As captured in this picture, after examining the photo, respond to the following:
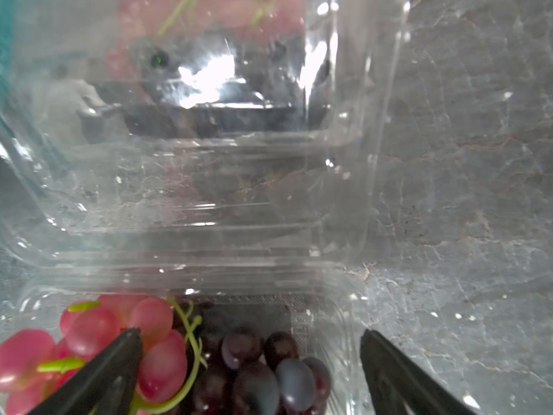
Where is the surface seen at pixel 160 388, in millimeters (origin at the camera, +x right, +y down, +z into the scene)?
(-44, 63, 84)

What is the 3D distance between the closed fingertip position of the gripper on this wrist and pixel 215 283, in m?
0.07

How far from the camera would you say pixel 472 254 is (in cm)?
15.6

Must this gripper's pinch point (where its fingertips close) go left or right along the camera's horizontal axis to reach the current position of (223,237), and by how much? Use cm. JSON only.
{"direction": "left", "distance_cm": 2.9}

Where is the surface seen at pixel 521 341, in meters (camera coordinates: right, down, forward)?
(0.144, 0.074, 0.153)

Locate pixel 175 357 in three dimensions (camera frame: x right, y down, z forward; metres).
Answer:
(-0.041, 0.057, 0.091)

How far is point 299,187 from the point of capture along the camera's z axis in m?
0.16

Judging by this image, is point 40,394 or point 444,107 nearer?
point 40,394

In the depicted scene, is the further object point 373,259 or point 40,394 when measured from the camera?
point 373,259

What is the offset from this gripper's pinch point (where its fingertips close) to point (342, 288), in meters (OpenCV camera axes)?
(0.051, -0.001, 0.062)

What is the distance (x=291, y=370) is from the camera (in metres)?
0.10

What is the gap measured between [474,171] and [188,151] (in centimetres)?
18.9

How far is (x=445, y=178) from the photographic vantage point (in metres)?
0.16

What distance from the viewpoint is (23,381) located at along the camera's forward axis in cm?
8.7

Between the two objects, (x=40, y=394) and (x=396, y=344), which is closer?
(x=40, y=394)

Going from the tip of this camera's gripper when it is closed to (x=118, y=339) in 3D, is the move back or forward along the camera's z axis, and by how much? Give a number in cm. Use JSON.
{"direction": "back", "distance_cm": 2.2}

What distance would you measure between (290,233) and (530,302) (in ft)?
0.48

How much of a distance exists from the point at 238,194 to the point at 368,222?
89mm

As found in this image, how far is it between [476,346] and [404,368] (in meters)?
0.12

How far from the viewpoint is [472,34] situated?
16.5 centimetres

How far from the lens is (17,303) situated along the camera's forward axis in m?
0.16

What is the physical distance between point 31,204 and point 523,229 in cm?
34.3

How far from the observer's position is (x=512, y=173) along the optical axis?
0.521ft

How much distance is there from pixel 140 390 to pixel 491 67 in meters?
0.25

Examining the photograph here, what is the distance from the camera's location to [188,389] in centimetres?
9.3
